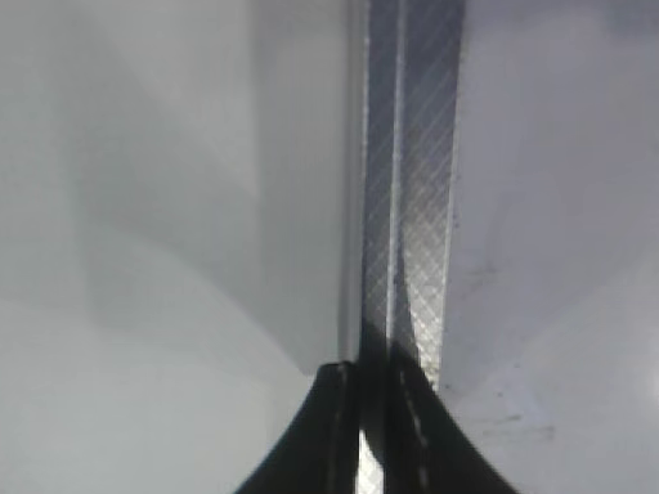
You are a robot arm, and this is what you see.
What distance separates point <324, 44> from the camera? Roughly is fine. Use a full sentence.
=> Looking through the camera, point <324, 44> is about 11 centimeters away.
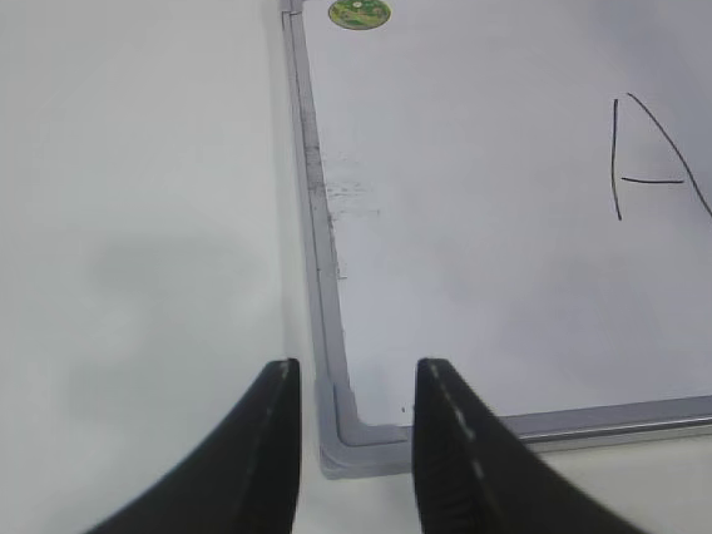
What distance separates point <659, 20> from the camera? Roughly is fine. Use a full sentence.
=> Looking through the camera, point <659, 20> is about 54 centimeters away.
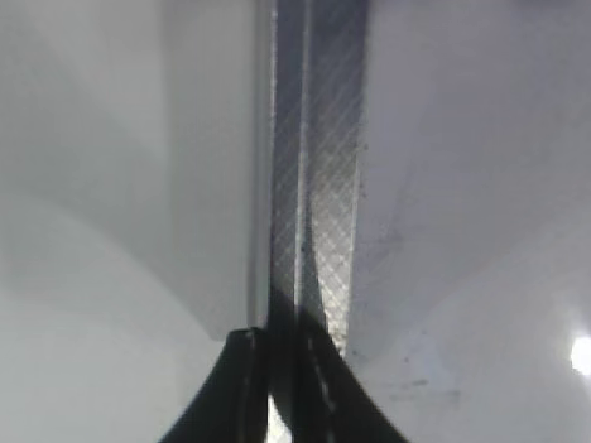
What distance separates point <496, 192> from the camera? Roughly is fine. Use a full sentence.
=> Looking through the camera, point <496, 192> is about 13 centimeters away.
